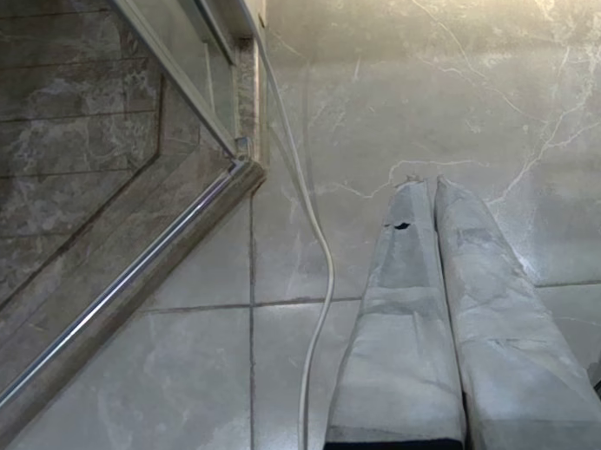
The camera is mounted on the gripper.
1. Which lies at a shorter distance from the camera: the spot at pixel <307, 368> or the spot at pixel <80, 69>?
spot at pixel <307, 368>
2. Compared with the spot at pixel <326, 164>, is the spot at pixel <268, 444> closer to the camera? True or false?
true
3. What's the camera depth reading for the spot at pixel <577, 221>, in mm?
658
